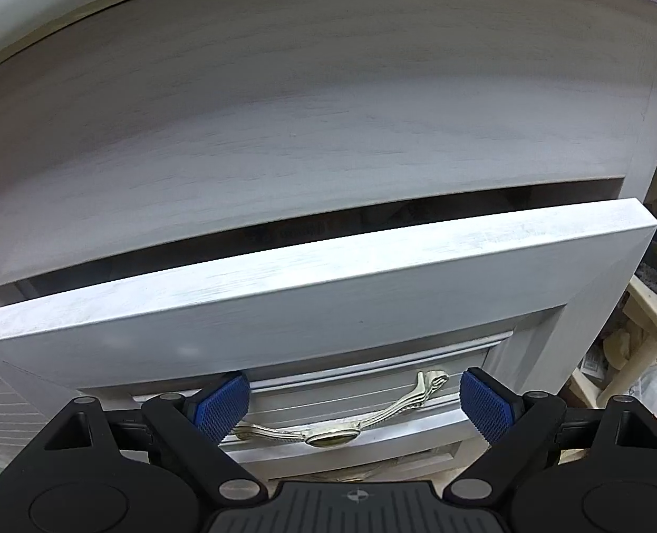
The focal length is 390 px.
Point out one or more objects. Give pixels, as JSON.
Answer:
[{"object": "grey-white drawer", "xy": [295, 286]}]

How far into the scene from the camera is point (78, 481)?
0.05 meters

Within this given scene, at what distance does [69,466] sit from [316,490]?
0.05m

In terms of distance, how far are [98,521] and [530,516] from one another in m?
0.07

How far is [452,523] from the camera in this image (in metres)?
0.04

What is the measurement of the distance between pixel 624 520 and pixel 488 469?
0.03 m

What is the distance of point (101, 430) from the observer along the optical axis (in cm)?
6.9

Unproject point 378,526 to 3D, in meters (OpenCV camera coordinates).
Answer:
(0.007, 0.037, 0.046)

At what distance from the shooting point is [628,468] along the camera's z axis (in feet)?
0.15

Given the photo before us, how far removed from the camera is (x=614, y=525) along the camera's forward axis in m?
0.04

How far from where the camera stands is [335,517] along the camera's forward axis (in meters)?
0.05

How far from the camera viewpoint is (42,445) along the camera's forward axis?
0.195ft

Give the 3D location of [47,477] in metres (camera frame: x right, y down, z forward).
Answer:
(-0.051, 0.036, 0.048)

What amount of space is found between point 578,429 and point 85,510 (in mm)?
106

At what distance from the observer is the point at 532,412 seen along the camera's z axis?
7.9cm
